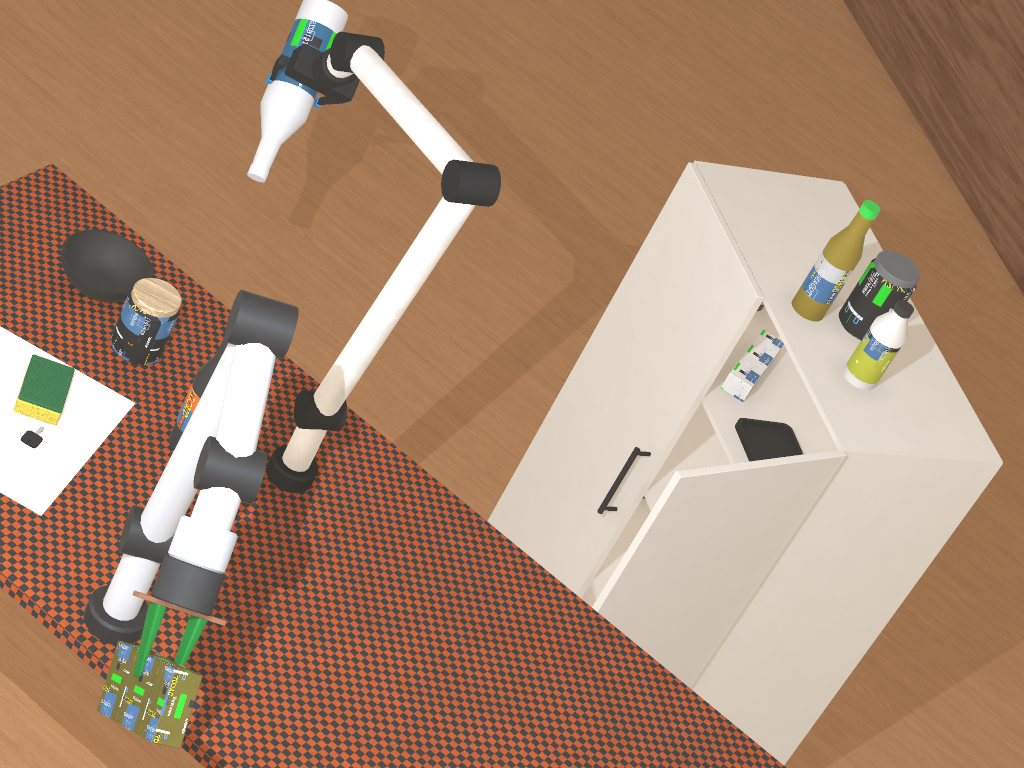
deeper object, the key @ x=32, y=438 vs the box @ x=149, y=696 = the key
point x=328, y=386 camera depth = 374 cm
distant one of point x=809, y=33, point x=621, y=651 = point x=809, y=33
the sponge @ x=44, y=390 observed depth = 376 cm
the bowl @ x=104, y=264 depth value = 407 cm
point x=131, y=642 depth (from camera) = 351 cm
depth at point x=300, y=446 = 382 cm
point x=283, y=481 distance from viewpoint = 385 cm
